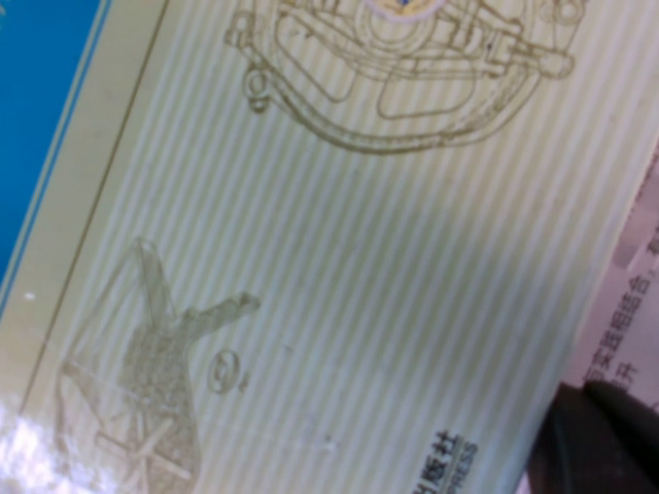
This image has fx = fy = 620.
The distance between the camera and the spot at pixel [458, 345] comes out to 112mm.
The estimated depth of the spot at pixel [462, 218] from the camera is 111mm.
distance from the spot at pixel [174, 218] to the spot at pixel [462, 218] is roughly 57mm
